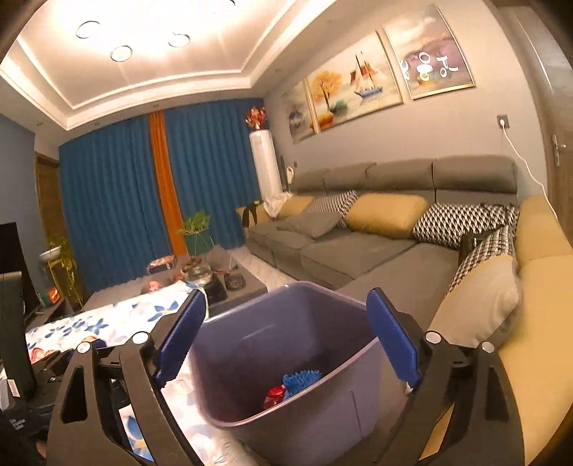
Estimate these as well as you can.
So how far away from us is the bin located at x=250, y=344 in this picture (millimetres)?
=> 366 mm
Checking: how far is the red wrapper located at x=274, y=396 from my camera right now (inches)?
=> 10.9 in
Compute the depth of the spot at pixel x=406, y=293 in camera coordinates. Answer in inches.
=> 30.0 in
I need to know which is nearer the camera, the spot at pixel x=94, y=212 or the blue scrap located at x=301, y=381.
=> The blue scrap located at x=301, y=381
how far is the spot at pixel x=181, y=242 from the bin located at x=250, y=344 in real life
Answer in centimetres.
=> 309.0 cm
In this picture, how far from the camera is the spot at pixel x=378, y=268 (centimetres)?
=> 103.9 cm
